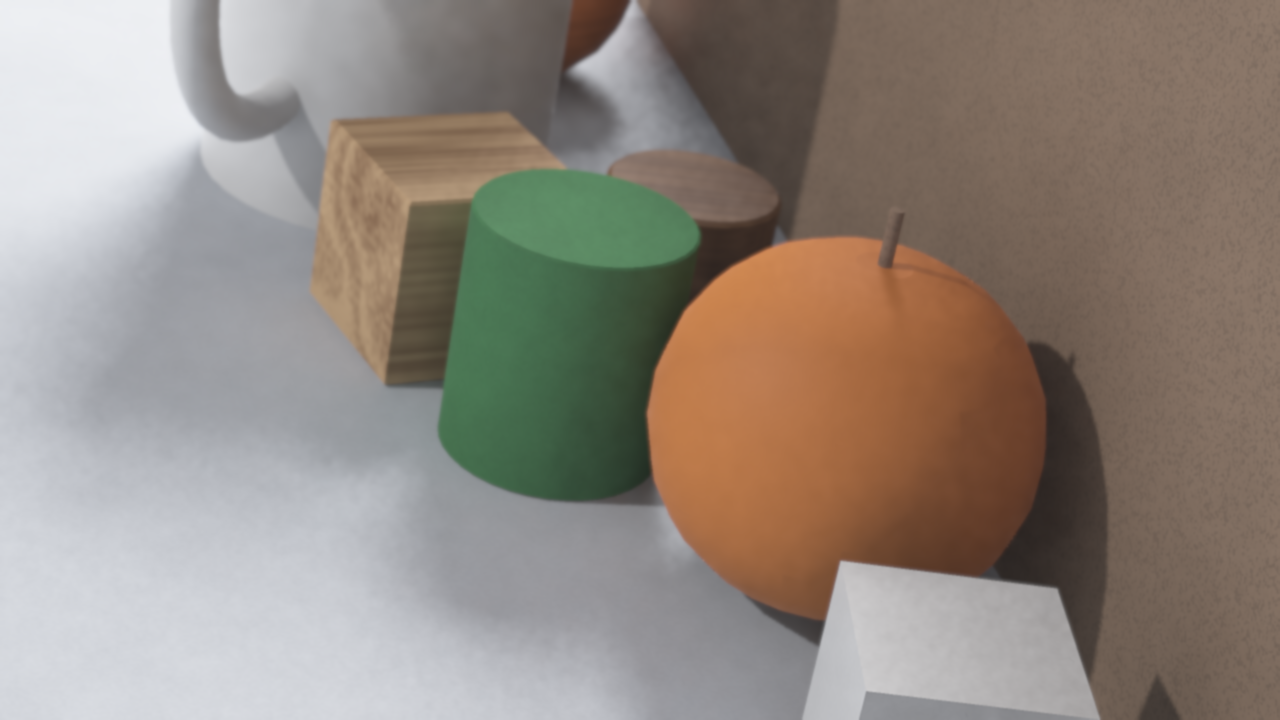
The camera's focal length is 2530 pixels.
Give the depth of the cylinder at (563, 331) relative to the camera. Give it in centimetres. 43.9 cm
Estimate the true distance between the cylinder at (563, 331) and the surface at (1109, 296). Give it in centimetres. 9.3 cm
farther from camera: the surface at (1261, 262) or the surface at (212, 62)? The surface at (212, 62)
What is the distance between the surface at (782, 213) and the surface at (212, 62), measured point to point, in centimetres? 14.5 cm
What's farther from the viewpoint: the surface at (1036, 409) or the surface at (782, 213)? The surface at (782, 213)
